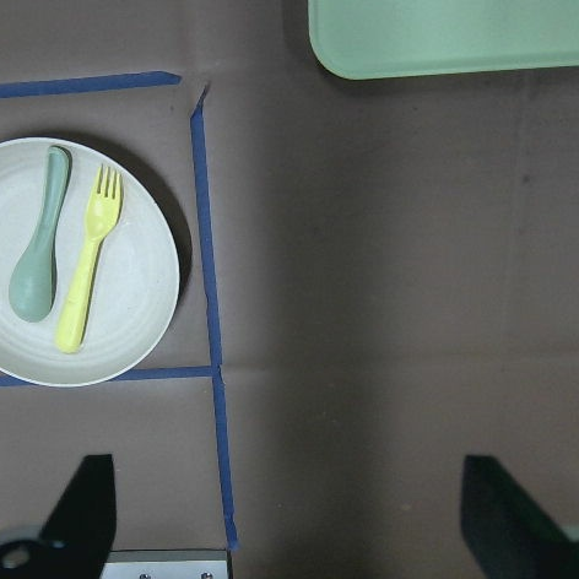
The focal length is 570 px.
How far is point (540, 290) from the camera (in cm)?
46.2
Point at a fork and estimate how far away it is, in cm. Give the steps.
Location: (104, 205)
Endpoints: (67, 353), (113, 169)
Size in pixels = sqrt((113 - 67)**2 + (353 - 169)**2) = 190 px
Real size ~ 16.1 cm
Depth = focal length * real size / size in pixels = 570 * 16.1 / 190 = 48.3 cm
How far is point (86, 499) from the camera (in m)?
0.116
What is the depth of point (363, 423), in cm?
50.9
